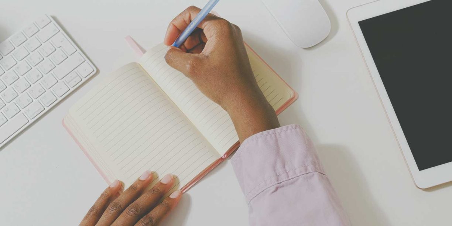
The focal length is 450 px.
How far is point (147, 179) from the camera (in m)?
0.553
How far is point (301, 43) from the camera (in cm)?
59.3
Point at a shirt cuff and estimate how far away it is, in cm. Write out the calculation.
Location: (273, 159)
Endpoints: (235, 174), (311, 144)
Size in the image = sqrt((311 - 235)^2 + (174 - 144)^2) = 82 px
Real size ≈ 9.2 cm
Depth = focal length * real size / size in the image = 450 * 9.2 / 82 = 50.5 cm
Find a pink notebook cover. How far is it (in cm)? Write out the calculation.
Location: (218, 161)
Endpoints: (75, 141), (297, 97)
Size in the image = sqrt((297 - 75)^2 + (141 - 97)^2) = 226 px
Real size ≈ 28.2 cm
Depth = focal length * real size / size in the image = 450 * 28.2 / 226 = 56.2 cm
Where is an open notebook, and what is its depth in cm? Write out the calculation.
Location: (160, 122)
Endpoints: (70, 133), (294, 100)
Size in the image = sqrt((294 - 70)^2 + (133 - 100)^2) = 226 px
Real size ≈ 28.9 cm
Depth = focal length * real size / size in the image = 450 * 28.9 / 226 = 57.5 cm
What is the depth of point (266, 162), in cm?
50.0
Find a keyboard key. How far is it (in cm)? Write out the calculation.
Location: (68, 65)
Endpoints: (55, 75), (81, 55)
Size in the image = sqrt((81 - 55)^2 + (75 - 55)^2) = 33 px
Real size ≈ 4.5 cm
Depth = focal length * real size / size in the image = 450 * 4.5 / 33 = 61.4 cm
